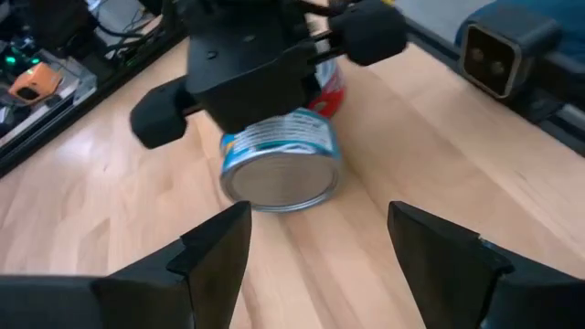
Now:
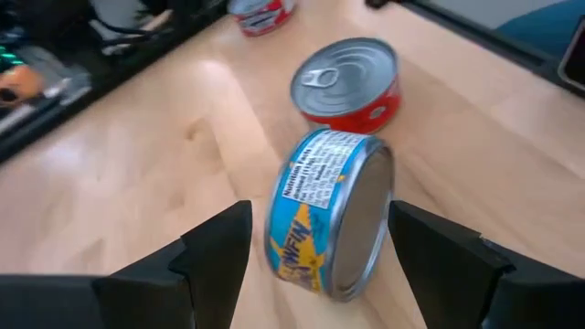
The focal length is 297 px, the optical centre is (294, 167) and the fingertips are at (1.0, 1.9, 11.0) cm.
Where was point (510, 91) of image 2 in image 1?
[429, 85]
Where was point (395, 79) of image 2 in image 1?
[333, 77]
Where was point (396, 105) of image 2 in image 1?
[338, 101]
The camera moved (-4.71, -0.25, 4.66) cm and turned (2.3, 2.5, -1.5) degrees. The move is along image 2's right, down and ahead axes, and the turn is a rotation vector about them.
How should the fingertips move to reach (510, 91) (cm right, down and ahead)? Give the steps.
Match in image 1: (429, 85)
Lens distortion: small
Without the rotation = (429, 85) rotated by (-2.3, -2.5, 1.5) degrees = (414, 102)
Disparity in x = 414 - 510 = -96 px
Pixels from centre = 414 - 294 = 120 px
Depth = (focal length * move right - pixels from centre * move ahead) / disparity = (297 * (-4.71) - 120 * 4.66) / (-96) = (-1398.87 - 559.2) / (-96) = -1958.07 / (-96) = 20.4 cm
Right of the camera ~ 15.0 cm
Down from the camera ~ -5.3 cm
From the fingertips = (right, down, depth) - fingertips = (15.0, -5.3, 20.4) - (1.0, 1.9, 11.0) = (14.0, -7.2, 9.4) cm
Would closing now pinch that exact spot? no
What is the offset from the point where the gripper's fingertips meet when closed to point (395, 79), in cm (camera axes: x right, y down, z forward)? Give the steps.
Match in image 1: (333, 77)
Lens distortion: small
Without the rotation = (333, 77) rotated by (-2.3, -2.5, 1.5) degrees = (322, 91)
Disparity in x = 322 - 395 = -73 px
Pixels from centre = 322 - 294 = 28 px
Depth = (focal length * move right - pixels from centre * move ahead) / disparity = (297 * (-4.71) - 28 * 4.66) / (-73) = (-1398.87 - 130.48) / (-73) = -1529.35 / (-73) = 20.9 cm
Right of the camera = (x - centre x) * depth / focal length = (395 - 294) * 20.9 / 297 = 7.1 cm
Down from the camera = (y - centre y) * depth / focal length = (79 - 167) * 20.9 / 297 = -6.2 cm
From the fingertips = (right, down, depth) - fingertips = (7.1, -6.2, 20.9) - (1.0, 1.9, 11.0) = (6.1, -8.1, 9.9) cm
Would closing now pinch that exact spot? no
